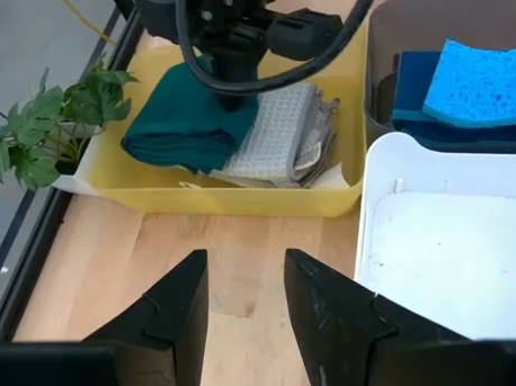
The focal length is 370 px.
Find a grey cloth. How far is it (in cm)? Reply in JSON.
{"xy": [279, 133], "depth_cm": 32.3}
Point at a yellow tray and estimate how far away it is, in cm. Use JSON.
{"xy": [183, 193], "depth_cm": 32.4}
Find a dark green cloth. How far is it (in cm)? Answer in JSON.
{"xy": [183, 124], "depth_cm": 33.0}
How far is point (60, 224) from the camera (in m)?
0.43
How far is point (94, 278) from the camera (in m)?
0.39
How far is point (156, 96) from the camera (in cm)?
36.1
